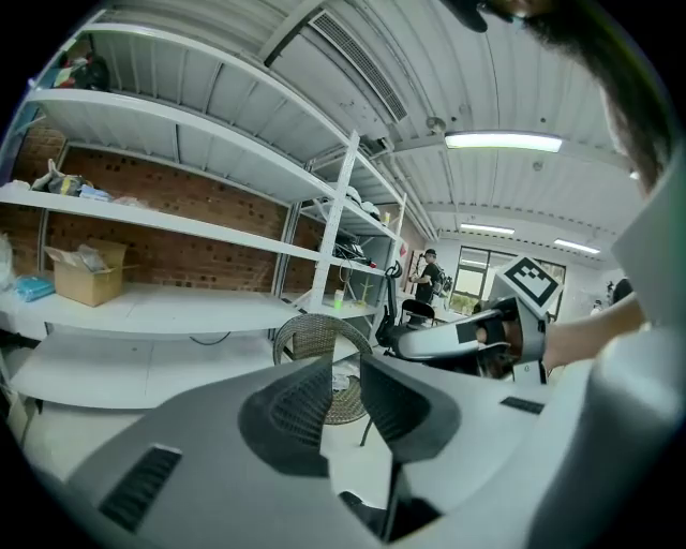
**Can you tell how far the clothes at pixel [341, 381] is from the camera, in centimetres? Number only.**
73.9

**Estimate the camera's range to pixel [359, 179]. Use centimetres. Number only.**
143.4

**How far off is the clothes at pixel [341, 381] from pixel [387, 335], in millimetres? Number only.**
788

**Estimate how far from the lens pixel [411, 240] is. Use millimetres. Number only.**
3951

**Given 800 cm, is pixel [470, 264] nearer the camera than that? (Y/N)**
Y

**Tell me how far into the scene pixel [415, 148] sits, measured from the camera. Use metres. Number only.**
1.628

